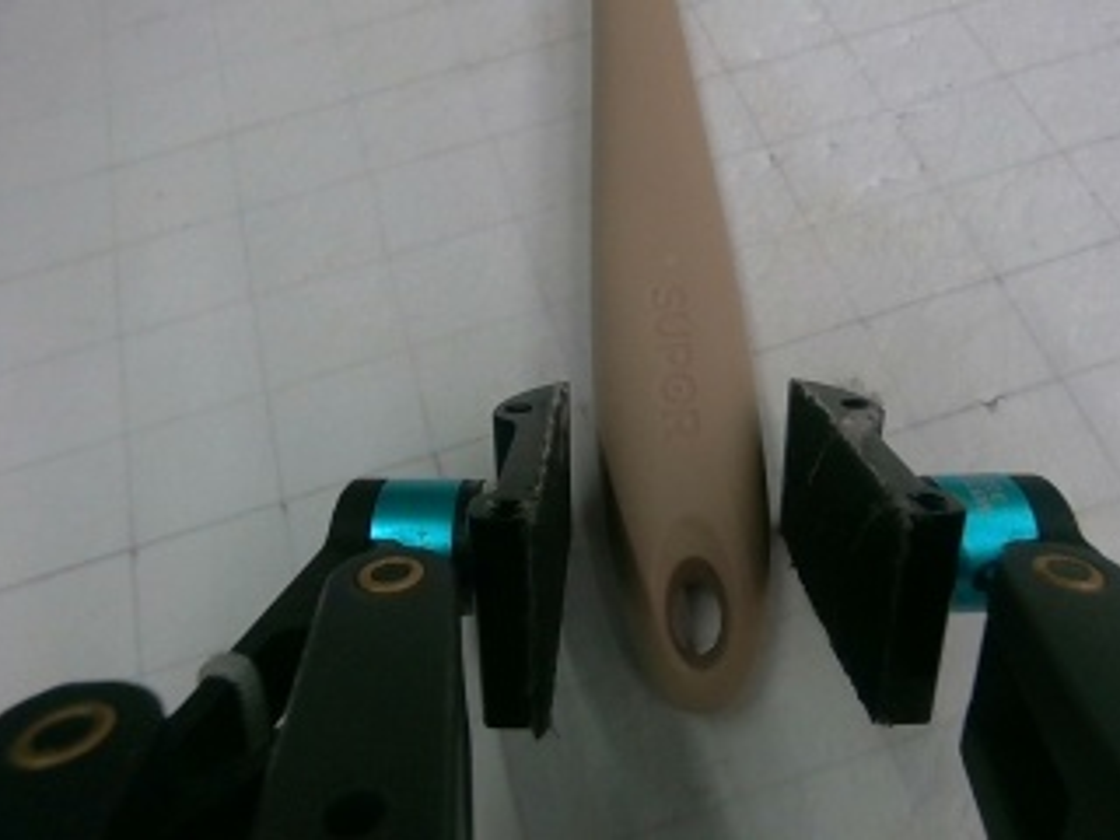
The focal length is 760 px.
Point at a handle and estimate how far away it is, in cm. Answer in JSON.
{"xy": [670, 355], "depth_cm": 9.4}
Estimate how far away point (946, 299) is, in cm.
12.3
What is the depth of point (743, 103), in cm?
14.3
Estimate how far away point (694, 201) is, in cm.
10.4
